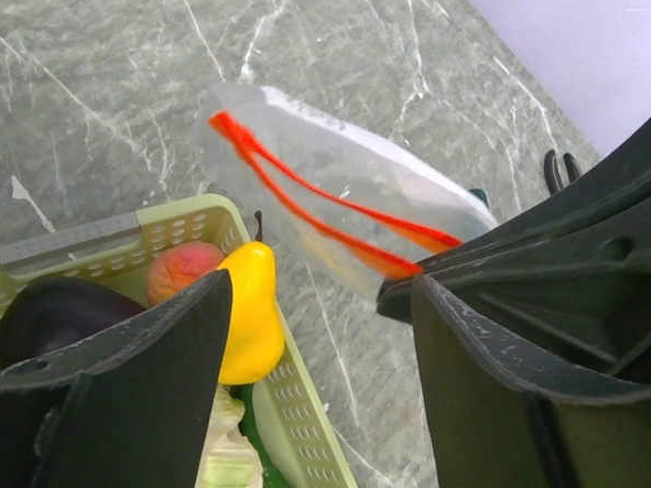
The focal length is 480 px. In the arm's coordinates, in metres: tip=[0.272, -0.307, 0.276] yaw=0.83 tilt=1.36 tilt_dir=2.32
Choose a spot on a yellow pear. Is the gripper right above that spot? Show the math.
Yellow pear: pixel (250, 312)
Spot straight below the gripper: (207, 386)
Gap right in the image ≈ 0.004 m
Gap up in the image ≈ 0.028 m
Image right, in the arm's axes = (cos(yaw), sin(yaw)) = (cos(0.83), sin(0.83)) = (0.675, 0.738)
Image up, in the arm's axes = (-sin(yaw), cos(yaw)) = (-0.738, 0.675)
Move = gap right × image right + gap up × image up = 0.004 × (0.675, 0.738) + 0.028 × (-0.738, 0.675) = (-0.018, 0.022) m
Goal = tip + move = (0.272, -0.307) + (-0.018, 0.022) = (0.254, -0.285) m
Length of the move = √((-0.018)² + 0.022²) = 0.028 m
Lined up (within 0.02 m)? 0.028 ≥ 0.02, so no
